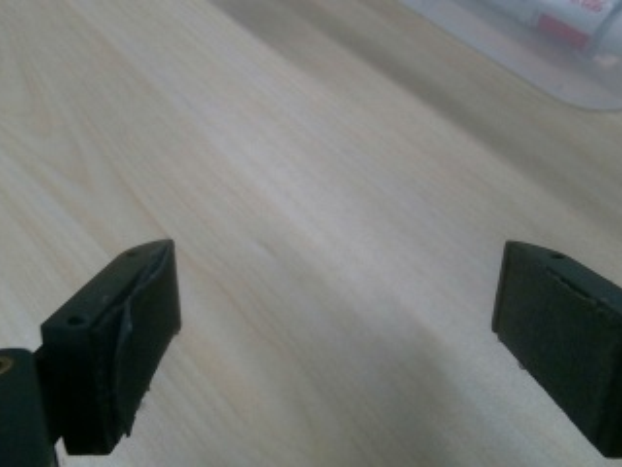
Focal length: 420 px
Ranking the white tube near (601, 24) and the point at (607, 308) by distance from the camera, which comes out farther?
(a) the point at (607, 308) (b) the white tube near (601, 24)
(b)

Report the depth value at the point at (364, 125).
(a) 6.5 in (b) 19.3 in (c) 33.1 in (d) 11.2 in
(a)

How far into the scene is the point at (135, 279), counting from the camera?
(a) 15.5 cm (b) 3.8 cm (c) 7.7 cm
(c)

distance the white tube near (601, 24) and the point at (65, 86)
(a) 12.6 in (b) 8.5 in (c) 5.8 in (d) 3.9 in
(b)

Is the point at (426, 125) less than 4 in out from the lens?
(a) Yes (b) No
(b)

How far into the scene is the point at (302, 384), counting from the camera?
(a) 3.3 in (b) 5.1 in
(b)

